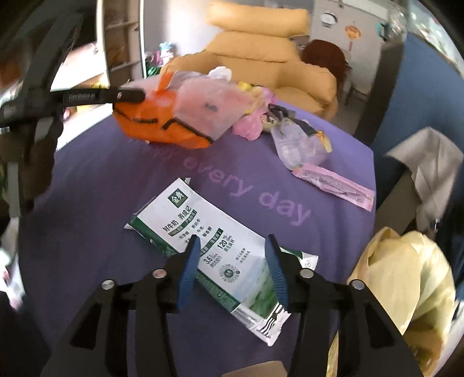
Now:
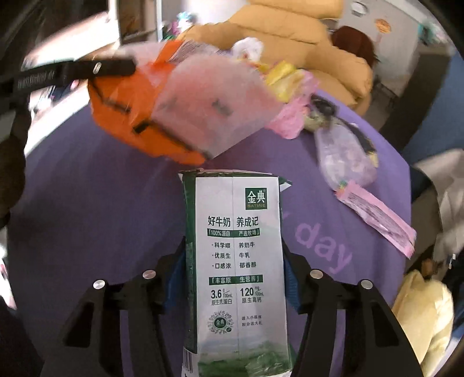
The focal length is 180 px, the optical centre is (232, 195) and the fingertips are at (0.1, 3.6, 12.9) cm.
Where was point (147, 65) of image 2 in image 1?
[152, 94]
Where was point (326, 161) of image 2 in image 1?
[283, 151]
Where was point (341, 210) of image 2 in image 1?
[298, 183]
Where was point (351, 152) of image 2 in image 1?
[303, 142]
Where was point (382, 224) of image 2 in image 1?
[336, 188]
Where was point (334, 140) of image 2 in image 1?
[287, 134]
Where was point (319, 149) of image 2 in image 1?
[275, 143]
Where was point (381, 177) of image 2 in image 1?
[335, 156]
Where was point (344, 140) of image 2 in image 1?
[296, 133]
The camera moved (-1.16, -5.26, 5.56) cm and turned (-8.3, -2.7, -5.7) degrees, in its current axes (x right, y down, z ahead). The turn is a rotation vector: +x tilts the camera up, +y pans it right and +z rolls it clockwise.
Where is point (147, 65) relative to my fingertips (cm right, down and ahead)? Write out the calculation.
In image 1: (152, 94)
Lens distortion: too large to triangulate
Estimated depth ≈ 11.0 cm
Right of the camera ≈ -7.2 cm
Down from the camera ≈ -11.0 cm
Offset = (right, down, depth) − fingertips = (-7.2, -11.0, 11.0) − (0.1, 3.6, 12.9) = (-7.3, -14.6, -1.9) cm
Between the fingers? no
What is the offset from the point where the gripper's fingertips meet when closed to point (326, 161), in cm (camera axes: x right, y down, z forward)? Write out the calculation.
In image 1: (283, 151)
Lens distortion: noticeable, but triangulation still works here
Corrected for the turn = (283, 151) rotated by (8.3, 2.7, 5.7) degrees = (301, 127)
Disparity in y = 127 − 161 = -34 px
Pixels from centre = 127 − 195 = -68 px
Depth = (focal length × move down − pixels from centre × move ahead) / disparity = (180 × (-5.26) − (-68) × 5.56) / (-34) = (-946.8 − (-378.08)) / (-34) = -568.72 / (-34) = 16.7 cm
Right of the camera ≈ 9.9 cm
Down from the camera ≈ -3.5 cm
Offset = (right, down, depth) − fingertips = (9.9, -3.5, 16.7) − (0.1, 3.6, 12.9) = (9.8, -7.1, 3.8) cm
Between the fingers? no
